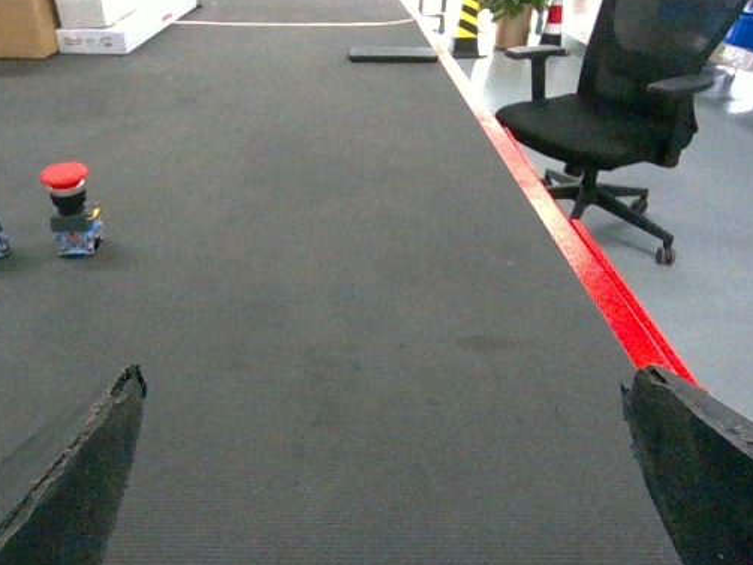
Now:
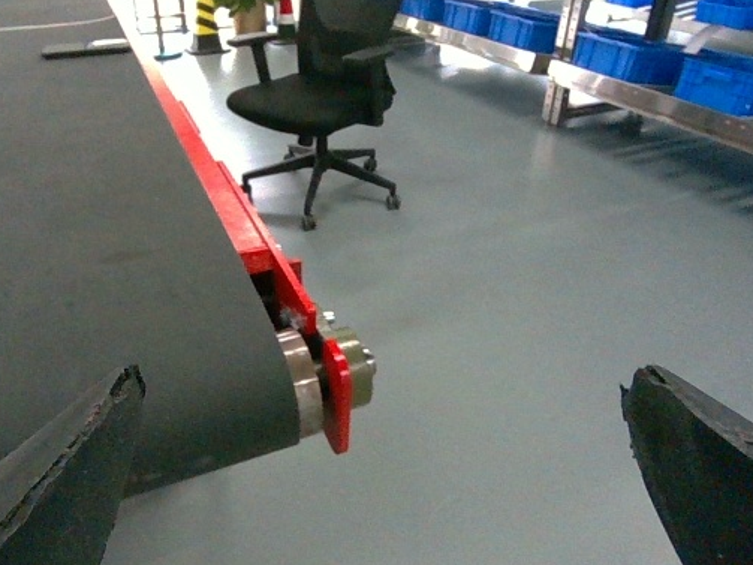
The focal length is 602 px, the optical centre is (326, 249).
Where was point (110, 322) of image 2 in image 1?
[488, 446]
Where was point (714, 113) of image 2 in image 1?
out of view
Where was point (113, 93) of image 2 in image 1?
[428, 111]
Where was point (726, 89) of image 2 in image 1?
out of view
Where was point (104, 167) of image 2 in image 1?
[434, 204]
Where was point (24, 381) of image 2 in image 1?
[396, 512]
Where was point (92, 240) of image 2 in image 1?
[441, 307]
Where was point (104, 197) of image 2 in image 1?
[442, 246]
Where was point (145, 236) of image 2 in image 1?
[505, 315]
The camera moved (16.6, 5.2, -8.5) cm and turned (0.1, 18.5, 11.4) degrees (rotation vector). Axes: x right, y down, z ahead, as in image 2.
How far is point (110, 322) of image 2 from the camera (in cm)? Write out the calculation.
In image 1: (488, 446)
Lens distortion: small
Without the rotation = (488, 446) rotated by (-0.1, -18.5, -11.4) degrees = (325, 423)
Parallax in x = 325 - 110 = 215 px
Pixels from centre = 325 - 326 = -1 px
Depth = (focal length * move right - pixels from centre * move ahead) / parallax = (602 * 16.6 - (-1) * (-8.5)) / 215 = (9993.2 - 8.5) / 215 = 9984.7 / 215 = 46.4 cm
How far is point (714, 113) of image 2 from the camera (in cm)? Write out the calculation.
In image 1: out of view, so can't triangulate
Depth ≈ 213.5 cm
